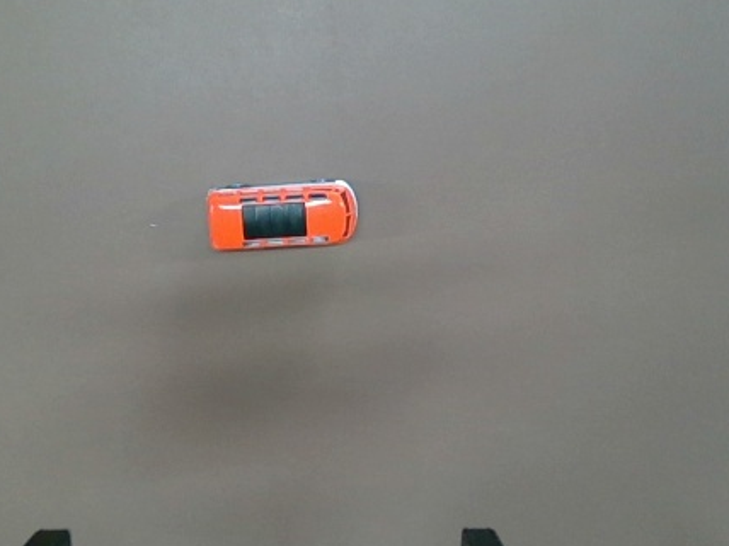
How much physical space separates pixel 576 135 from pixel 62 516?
1.942 ft

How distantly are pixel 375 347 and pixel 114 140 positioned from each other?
291 mm

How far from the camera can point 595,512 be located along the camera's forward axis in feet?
2.182

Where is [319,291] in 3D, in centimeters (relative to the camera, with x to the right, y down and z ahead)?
(-4.1, 1.7, 58.9)

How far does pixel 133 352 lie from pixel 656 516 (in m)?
0.536

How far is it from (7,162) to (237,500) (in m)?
0.374

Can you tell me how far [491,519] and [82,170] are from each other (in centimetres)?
50.5

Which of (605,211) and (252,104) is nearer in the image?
(252,104)

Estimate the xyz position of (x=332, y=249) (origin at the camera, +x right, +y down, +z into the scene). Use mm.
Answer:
(-29, -21, 582)

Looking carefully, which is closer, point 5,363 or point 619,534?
point 5,363

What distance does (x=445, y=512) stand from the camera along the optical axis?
2.132 ft

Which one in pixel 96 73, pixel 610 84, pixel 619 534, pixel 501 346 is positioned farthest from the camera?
pixel 619 534

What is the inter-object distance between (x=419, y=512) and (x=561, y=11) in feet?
1.544

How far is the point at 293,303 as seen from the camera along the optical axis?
0.589 meters

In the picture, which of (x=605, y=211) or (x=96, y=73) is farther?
(x=605, y=211)

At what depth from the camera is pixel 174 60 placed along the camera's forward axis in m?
0.533

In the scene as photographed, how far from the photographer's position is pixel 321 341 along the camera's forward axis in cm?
59.9

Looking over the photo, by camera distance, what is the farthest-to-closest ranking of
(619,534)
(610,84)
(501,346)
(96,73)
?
(619,534) → (501,346) → (610,84) → (96,73)

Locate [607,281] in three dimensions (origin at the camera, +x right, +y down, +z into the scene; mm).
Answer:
(217, 8, 612)

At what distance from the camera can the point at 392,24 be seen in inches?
21.45

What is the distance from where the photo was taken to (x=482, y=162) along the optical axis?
1.894 ft

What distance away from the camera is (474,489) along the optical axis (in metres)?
0.647

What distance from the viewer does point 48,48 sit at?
1.707ft
